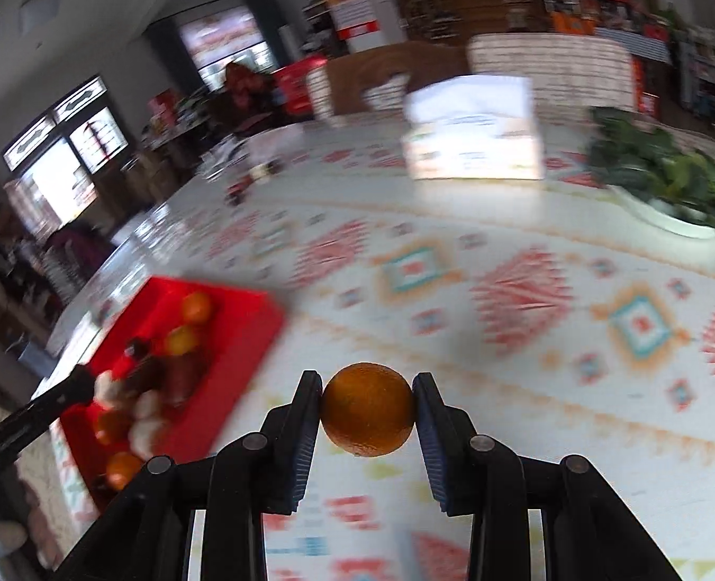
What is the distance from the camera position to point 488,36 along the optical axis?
55.9 centimetres

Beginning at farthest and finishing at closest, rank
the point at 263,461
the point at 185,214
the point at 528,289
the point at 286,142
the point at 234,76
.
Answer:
the point at 234,76 → the point at 286,142 → the point at 185,214 → the point at 528,289 → the point at 263,461

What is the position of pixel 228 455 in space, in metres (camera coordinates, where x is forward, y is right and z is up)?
(0.070, -0.033, -0.041)

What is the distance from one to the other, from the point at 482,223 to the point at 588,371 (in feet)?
0.55

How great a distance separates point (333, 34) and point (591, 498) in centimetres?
307.3

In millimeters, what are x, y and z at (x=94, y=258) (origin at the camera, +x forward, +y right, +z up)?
(1014, -1083, 137)

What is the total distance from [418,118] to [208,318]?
310 mm

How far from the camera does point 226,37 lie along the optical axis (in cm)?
446.8

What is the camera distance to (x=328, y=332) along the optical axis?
0.25m

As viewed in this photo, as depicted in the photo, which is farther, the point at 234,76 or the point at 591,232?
the point at 234,76

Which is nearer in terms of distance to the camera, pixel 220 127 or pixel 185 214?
pixel 185 214

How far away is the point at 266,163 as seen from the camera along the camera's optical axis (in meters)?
0.54

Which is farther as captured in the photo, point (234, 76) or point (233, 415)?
point (234, 76)

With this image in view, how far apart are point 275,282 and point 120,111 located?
570.3 cm

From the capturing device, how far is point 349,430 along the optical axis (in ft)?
0.34

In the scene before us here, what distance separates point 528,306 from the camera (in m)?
0.20

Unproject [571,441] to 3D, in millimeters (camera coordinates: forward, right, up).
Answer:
(134, 115, -81)

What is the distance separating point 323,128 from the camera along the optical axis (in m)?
0.67

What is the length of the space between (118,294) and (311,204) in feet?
1.28

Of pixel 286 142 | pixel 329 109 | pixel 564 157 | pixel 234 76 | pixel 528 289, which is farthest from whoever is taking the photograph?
pixel 234 76

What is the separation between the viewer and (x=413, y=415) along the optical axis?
0.11 m

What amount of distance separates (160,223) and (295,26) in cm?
717.1

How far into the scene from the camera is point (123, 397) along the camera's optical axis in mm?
239
